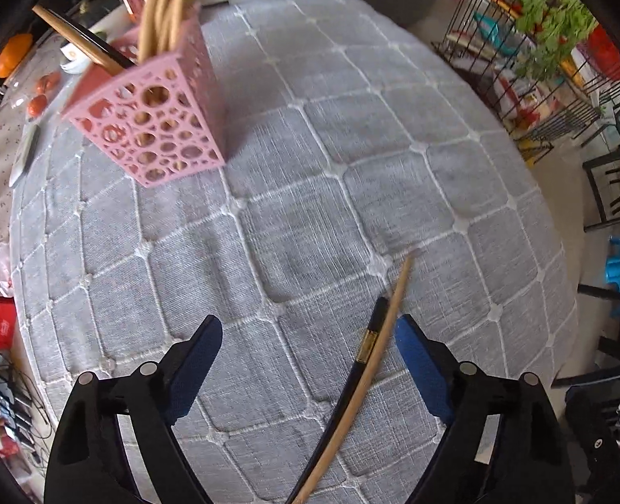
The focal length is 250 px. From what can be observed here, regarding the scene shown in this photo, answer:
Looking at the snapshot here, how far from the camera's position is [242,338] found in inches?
5.51

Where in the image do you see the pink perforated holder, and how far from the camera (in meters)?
(158, 123), 0.101 meters

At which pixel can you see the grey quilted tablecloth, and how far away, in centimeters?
[310, 215], 15.6 centimeters

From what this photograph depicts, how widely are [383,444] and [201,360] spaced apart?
135mm

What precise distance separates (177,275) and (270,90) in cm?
16.3

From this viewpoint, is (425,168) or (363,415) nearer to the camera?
(363,415)

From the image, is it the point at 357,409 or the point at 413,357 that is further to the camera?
the point at 357,409

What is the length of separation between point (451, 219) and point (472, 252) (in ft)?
0.096

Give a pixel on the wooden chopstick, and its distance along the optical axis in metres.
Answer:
(374, 356), 0.138 metres

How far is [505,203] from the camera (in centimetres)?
16.2

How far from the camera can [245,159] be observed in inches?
6.39

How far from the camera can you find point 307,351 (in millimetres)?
140

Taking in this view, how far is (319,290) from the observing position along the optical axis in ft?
0.483

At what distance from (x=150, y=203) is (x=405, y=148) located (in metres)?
0.197

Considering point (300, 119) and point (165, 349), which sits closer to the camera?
point (165, 349)

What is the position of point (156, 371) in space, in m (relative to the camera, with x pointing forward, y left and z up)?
(0.064, 0.051, -0.040)

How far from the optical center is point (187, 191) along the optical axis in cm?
15.6

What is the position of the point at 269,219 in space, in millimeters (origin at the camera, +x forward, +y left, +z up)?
(155, 25, 21)

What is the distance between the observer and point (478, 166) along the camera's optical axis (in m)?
0.168

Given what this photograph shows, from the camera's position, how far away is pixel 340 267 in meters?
0.150
